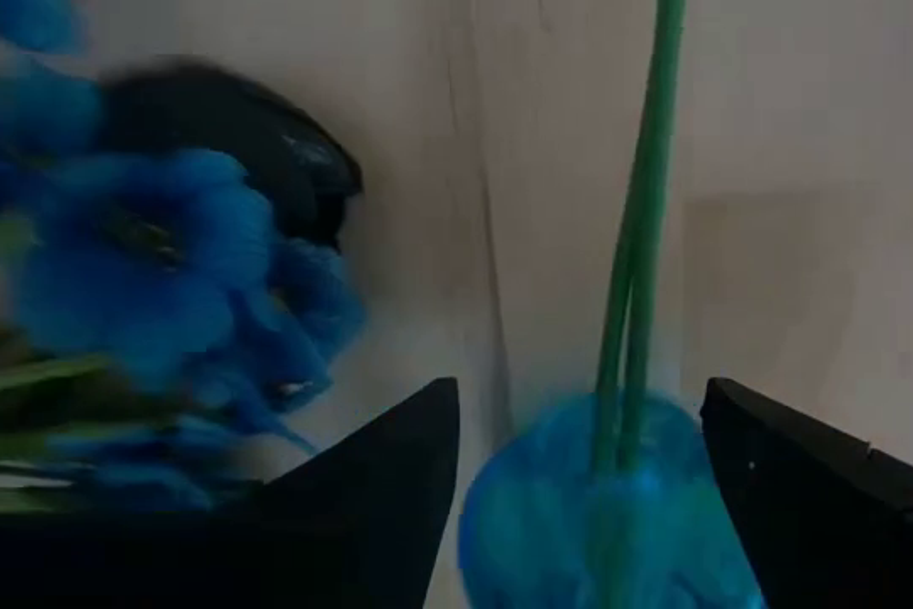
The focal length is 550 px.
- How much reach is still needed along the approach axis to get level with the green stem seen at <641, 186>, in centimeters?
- 2.9 centimeters
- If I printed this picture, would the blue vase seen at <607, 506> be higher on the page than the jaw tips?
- No
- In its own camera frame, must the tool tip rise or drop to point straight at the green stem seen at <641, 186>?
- Up
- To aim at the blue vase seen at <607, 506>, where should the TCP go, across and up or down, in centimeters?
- 0.6 centimeters right and 3.4 centimeters down
